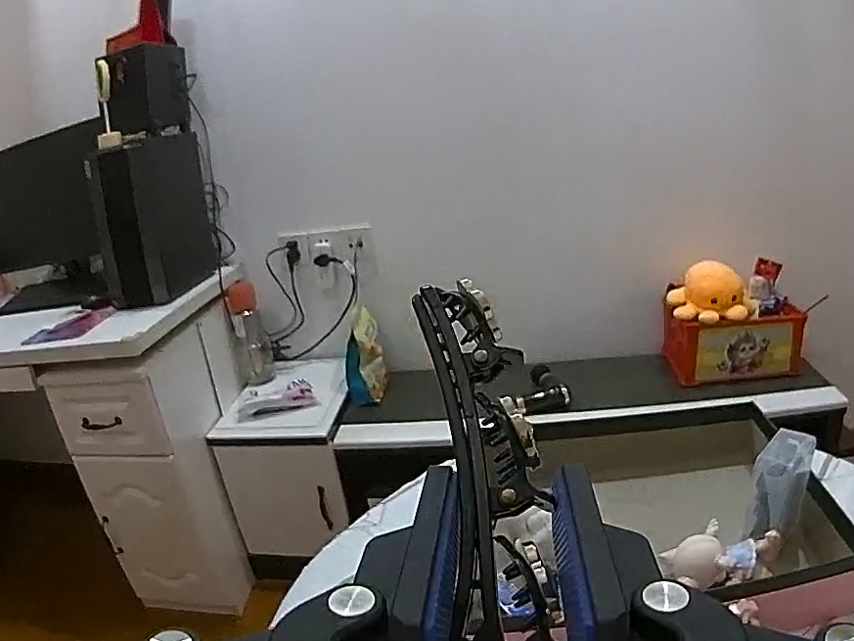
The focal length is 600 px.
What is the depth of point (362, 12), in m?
1.267
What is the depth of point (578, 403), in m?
1.329
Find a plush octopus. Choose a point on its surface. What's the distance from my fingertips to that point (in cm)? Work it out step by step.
Where the fingertips would meet: pixel (498, 486), depth ≈ 13.1 cm
Plush octopus: pixel (711, 287), depth ≈ 130.6 cm
Forward = object depth − fingertip depth = 130.6 − 13.1 = 117.5 cm
Right of the fingertips ≈ 48.0 cm
Down from the fingertips ≈ -12.9 cm
Total distance = √(forward² + right² + down²) = √(117.5² + 48.0² + (-12.9)²) = 127.6 cm
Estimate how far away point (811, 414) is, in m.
1.222
